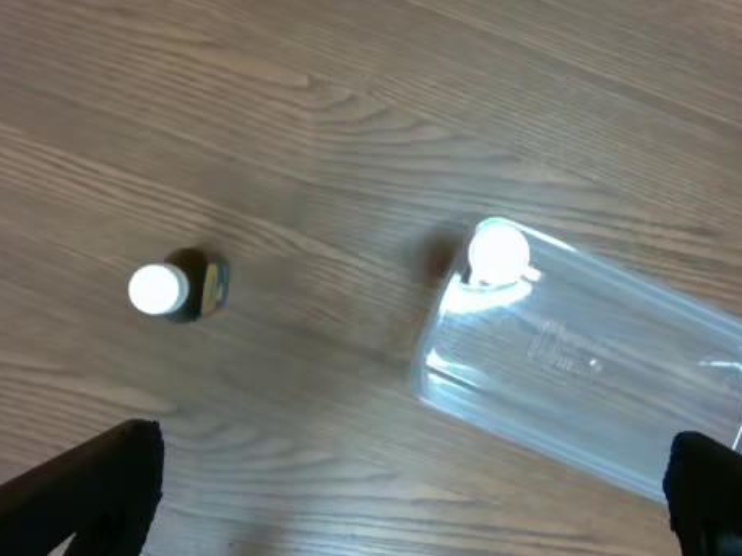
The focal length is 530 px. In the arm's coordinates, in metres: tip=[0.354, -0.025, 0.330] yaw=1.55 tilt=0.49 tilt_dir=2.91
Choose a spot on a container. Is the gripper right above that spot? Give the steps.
Container: at (578, 358)
Spot straight below the gripper: (364, 313)
Offset right in the image ≈ 0.182 m
Offset up in the image ≈ -0.037 m
Image right, in the arm's axes = (cos(yaw), sin(yaw)) = (cos(1.55), sin(1.55)) = (0.021, 1.000)
Image up, in the arm's axes = (-sin(yaw), cos(yaw)) = (-1.000, 0.021)
Move = offset right × image right + offset up × image up = 0.182 × (0.021, 1.000) + (-0.037) × (-1.000, 0.021) = (0.041, 0.181) m
New position = tip + move = (0.354, -0.025) + (0.041, 0.181) = (0.395, 0.156) m
Length of the move = √(0.041² + 0.181²) = 0.186 m
Lined up (within 0.02 m)? 0.186 ≥ 0.02, so no
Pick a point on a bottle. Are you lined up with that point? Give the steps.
Bottle: at (177, 286)
Spot straight below the gripper: (364, 313)
Offset right in the image ≈ -0.114 m
Offset up in the image ≈ 0.024 m
Image right, in the arm's axes = (cos(yaw), sin(yaw)) = (cos(1.55), sin(1.55)) = (0.021, 1.000)
Image up, in the arm's axes = (-sin(yaw), cos(yaw)) = (-1.000, 0.021)
Move = offset right × image right + offset up × image up = -0.114 × (0.021, 1.000) + 0.024 × (-1.000, 0.021) = (-0.026, -0.113) m
New position = tip + move = (0.354, -0.025) + (-0.026, -0.113) = (0.328, -0.138) m
Length of the move = √((-0.026)² + (-0.113)²) = 0.116 m
Lined up (within 0.02 m)? 0.116 ≥ 0.02, so no
